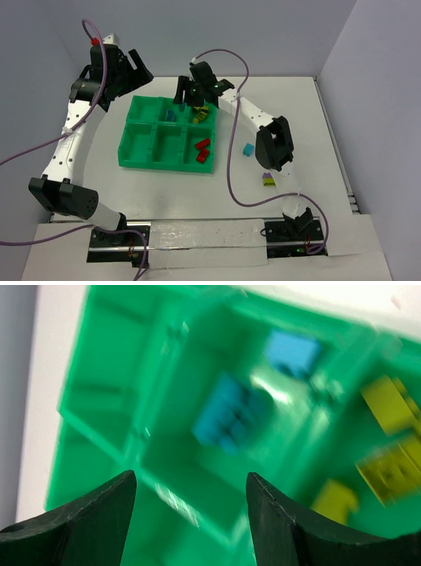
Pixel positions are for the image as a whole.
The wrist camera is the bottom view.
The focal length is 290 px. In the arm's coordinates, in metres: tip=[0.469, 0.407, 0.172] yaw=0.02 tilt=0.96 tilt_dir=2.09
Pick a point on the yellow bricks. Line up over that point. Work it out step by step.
Yellow bricks: at (390, 400)
Going straight down, the gripper lands at: (277, 454)
Gap right in the picture ≈ 0.085 m
Gap up in the picture ≈ 0.044 m
Picture right, in the arm's axes = (cos(yaw), sin(yaw)) = (cos(0.02), sin(0.02)) = (1.000, 0.020)
Picture up, in the arm's axes = (-sin(yaw), cos(yaw)) = (-0.020, 1.000)
Move = gap right × picture right + gap up × picture up = 0.085 × (1.000, 0.020) + 0.044 × (-0.020, 1.000) = (0.084, 0.046) m
Target = tip + move = (0.469, 0.407) + (0.084, 0.046) = (0.553, 0.453) m
Distance to move = √(0.084² + 0.046²) = 0.096 m
Lined up already (within 0.02 m)? 0.096 ≥ 0.02, so no
